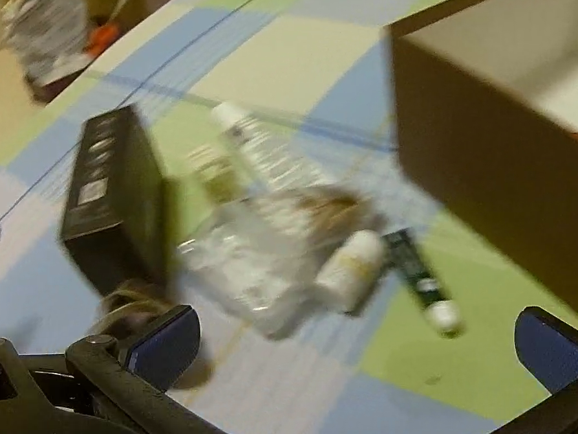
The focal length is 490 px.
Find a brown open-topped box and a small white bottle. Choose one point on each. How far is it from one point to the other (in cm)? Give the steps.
Brown open-topped box: pixel (521, 199), depth: about 25.0 cm
Small white bottle: pixel (352, 264), depth: about 27.6 cm
Offset across the image: about 9.9 cm
Depth offset = 27.6 - 25.0 = 2.6 cm
Distance = sqrt(offset across the image^2 + depth offset^2) = sqrt(9.9^2 + 2.6^2) = 10.2 cm
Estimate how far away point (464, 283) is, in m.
0.287
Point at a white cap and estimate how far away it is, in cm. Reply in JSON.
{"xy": [444, 317], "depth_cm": 25.8}
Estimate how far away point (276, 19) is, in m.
0.548
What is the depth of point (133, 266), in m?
0.268
